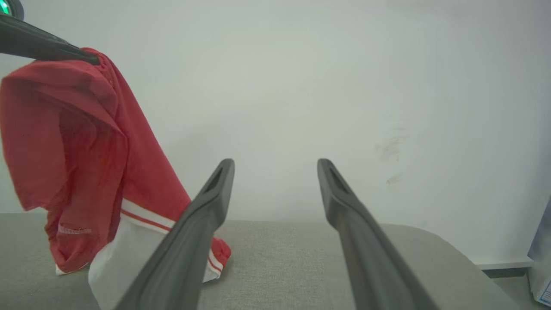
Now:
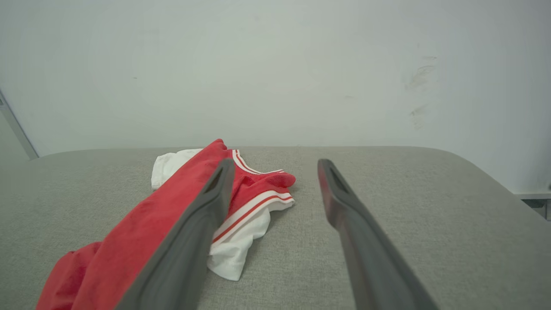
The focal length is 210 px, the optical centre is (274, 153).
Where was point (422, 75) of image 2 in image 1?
[394, 145]
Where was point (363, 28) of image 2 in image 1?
[335, 99]
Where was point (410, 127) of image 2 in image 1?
[385, 195]
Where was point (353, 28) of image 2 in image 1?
[325, 98]
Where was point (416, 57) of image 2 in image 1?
[387, 128]
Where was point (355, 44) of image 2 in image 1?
[327, 113]
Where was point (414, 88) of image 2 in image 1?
[387, 157]
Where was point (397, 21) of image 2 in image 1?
[367, 94]
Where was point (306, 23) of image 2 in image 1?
[278, 91]
